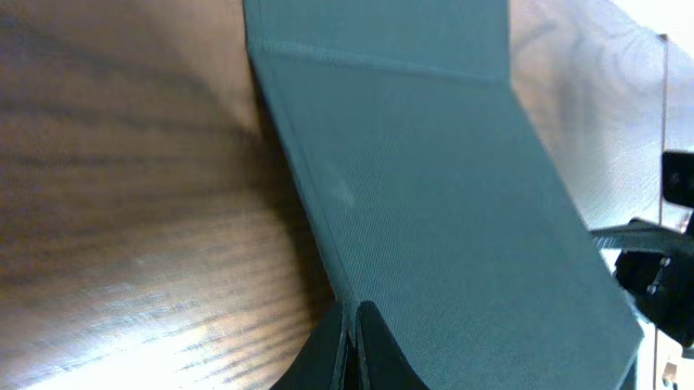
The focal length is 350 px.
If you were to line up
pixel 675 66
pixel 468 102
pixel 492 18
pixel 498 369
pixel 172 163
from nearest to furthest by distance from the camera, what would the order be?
pixel 172 163 → pixel 498 369 → pixel 468 102 → pixel 492 18 → pixel 675 66

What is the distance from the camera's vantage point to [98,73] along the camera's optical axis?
0.097 meters

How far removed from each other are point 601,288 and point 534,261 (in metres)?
0.065

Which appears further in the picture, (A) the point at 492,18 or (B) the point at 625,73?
(B) the point at 625,73

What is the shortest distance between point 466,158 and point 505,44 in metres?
0.120

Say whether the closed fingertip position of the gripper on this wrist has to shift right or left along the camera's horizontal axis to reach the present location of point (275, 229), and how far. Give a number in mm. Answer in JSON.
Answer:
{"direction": "left", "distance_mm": 28}

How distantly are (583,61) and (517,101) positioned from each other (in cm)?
19.7

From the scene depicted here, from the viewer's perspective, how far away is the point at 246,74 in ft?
0.412

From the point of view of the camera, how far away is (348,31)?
0.508 ft

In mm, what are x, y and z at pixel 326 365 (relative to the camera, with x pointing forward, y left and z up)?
(61, 4, -30)

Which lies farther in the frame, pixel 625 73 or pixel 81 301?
pixel 625 73

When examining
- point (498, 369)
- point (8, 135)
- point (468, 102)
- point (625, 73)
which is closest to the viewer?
point (8, 135)

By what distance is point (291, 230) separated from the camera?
14.1cm

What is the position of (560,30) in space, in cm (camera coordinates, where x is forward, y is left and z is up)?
(32.1, -19.3, 15.1)

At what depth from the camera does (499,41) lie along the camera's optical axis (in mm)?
240

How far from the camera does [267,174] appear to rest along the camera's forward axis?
133mm

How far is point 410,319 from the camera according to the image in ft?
0.400

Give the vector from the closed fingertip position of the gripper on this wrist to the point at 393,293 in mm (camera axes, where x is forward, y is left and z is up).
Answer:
(28, -16, 0)

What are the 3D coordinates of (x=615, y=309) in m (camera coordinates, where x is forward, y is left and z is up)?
(0.201, -0.153, -0.066)

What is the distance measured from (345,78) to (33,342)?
0.134 metres

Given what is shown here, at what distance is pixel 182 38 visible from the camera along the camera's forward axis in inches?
4.38

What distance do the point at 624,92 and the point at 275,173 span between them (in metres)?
0.558

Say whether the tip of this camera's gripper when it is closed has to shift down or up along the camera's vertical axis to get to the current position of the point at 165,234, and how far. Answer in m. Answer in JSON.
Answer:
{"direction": "up", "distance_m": 0.021}

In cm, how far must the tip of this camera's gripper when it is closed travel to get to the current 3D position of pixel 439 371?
4.6

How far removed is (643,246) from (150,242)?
0.299m

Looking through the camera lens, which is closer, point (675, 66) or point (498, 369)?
point (498, 369)

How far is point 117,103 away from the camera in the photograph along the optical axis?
100 millimetres
